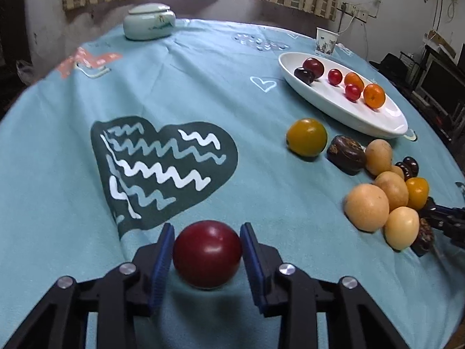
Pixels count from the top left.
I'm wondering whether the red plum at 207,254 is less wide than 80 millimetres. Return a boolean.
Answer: true
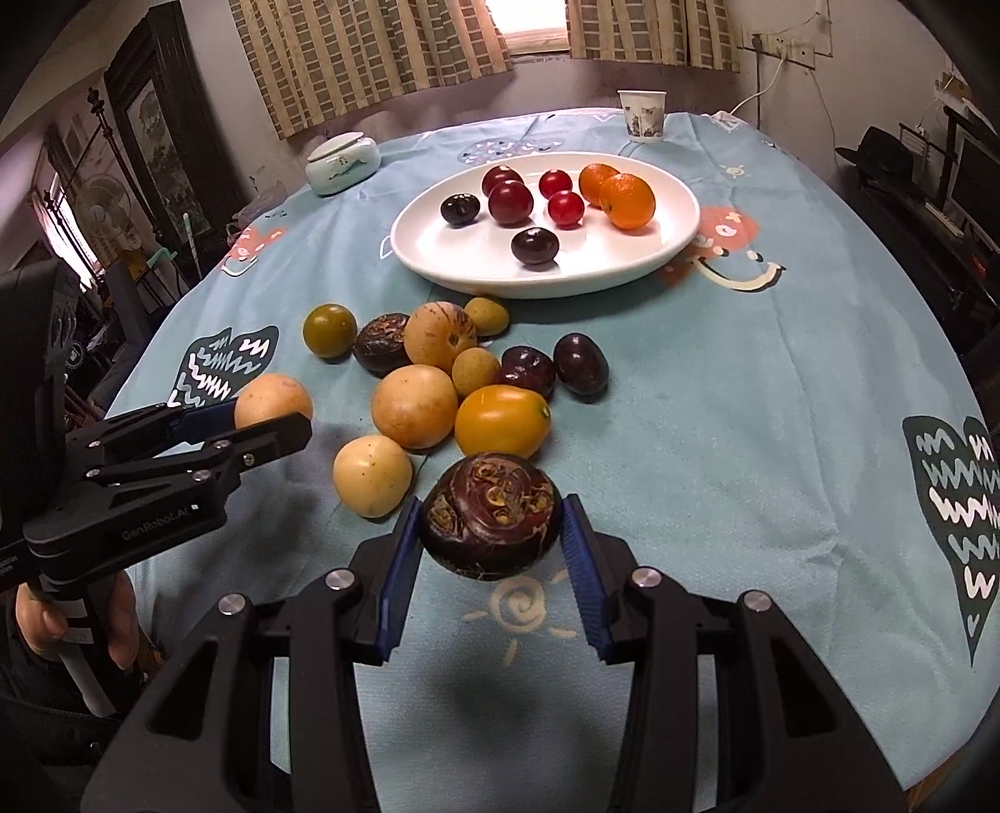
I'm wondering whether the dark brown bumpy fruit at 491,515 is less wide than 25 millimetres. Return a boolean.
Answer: false
